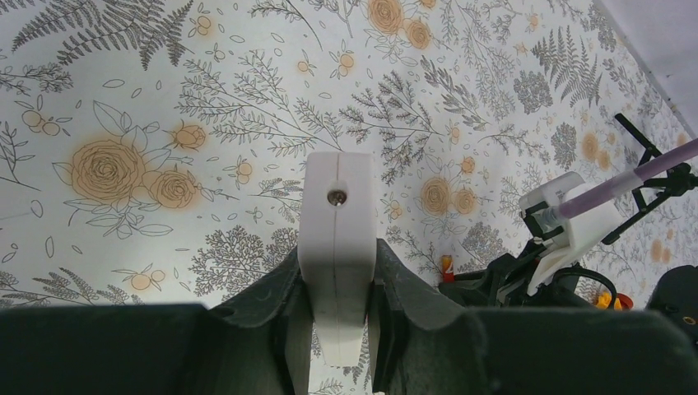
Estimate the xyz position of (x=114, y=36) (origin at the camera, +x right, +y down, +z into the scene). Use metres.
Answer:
(-0.155, -0.108, 0.230)

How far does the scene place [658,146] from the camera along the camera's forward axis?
589 millimetres

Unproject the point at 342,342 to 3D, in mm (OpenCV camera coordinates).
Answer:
(-4, 60, 150)

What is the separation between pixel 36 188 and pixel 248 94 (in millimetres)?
148

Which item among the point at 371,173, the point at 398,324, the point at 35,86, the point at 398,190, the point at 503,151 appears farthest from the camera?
the point at 503,151

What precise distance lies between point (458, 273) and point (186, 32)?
332mm

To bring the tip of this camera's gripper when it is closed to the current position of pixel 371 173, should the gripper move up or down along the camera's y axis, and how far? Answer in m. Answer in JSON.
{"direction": "up", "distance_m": 0.027}

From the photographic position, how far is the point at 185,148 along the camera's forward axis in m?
0.251

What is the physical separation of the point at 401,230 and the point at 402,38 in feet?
0.601

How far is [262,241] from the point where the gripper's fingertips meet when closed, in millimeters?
147

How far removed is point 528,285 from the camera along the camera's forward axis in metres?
0.250

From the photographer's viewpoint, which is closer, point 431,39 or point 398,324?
point 398,324

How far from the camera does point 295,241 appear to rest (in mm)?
292

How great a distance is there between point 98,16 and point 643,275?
30.39 inches

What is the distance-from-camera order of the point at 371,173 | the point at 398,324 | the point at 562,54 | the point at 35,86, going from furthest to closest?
the point at 562,54
the point at 35,86
the point at 371,173
the point at 398,324

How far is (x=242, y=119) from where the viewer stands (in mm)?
270

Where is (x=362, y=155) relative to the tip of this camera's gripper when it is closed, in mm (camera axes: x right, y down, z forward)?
(6, -32, -48)

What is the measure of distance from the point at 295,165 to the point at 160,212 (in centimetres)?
10.5

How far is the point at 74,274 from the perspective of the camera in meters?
0.223

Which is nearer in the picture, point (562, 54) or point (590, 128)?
point (562, 54)

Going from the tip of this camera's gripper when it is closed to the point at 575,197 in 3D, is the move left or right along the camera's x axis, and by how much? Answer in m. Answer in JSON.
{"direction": "right", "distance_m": 0.142}

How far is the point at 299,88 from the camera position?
29.0 centimetres

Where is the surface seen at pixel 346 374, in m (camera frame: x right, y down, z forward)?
(-0.003, 0.157, 0.318)

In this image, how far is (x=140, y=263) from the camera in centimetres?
24.1

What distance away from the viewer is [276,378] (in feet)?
0.212

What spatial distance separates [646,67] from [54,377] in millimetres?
771

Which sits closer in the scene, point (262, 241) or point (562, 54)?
point (262, 241)
